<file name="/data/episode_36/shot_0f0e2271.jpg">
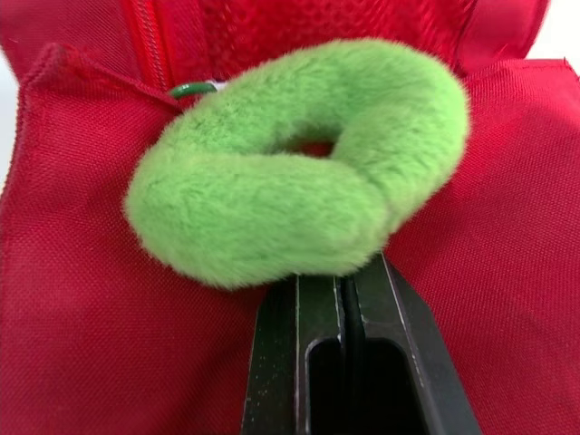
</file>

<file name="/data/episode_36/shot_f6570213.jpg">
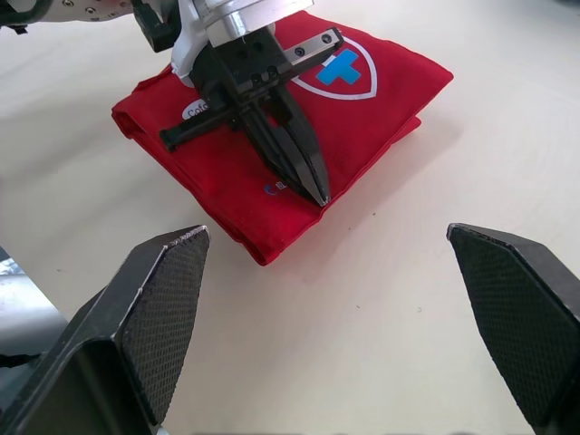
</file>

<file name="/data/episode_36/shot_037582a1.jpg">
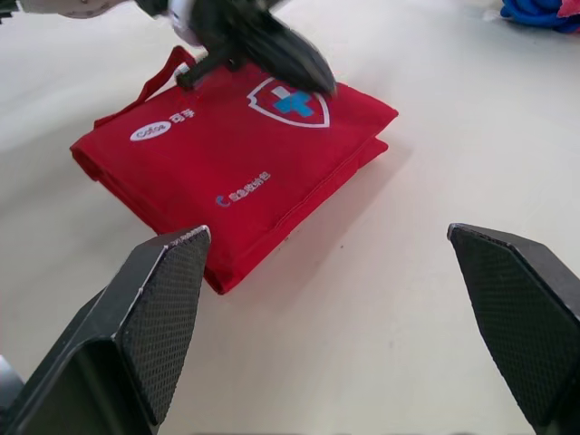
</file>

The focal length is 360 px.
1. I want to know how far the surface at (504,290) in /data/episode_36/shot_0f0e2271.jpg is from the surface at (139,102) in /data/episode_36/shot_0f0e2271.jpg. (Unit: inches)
3.8 inches
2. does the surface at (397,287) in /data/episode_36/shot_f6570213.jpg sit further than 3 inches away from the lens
Yes
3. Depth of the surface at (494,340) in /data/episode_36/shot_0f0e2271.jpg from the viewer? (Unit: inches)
2.9 inches
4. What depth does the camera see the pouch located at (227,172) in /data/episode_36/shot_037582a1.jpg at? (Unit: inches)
8.9 inches
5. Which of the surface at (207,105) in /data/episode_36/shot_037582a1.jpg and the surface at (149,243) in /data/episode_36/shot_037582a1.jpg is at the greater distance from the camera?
The surface at (207,105) in /data/episode_36/shot_037582a1.jpg
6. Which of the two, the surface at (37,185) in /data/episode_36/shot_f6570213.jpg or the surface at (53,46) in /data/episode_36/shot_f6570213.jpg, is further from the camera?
The surface at (53,46) in /data/episode_36/shot_f6570213.jpg
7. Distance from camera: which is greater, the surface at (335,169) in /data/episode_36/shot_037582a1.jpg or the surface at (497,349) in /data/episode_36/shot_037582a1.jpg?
The surface at (335,169) in /data/episode_36/shot_037582a1.jpg
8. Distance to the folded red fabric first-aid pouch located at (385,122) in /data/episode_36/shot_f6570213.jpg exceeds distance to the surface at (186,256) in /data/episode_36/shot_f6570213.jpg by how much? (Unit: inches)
6.1 inches
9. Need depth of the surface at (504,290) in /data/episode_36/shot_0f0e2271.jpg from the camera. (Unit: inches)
3.1 inches
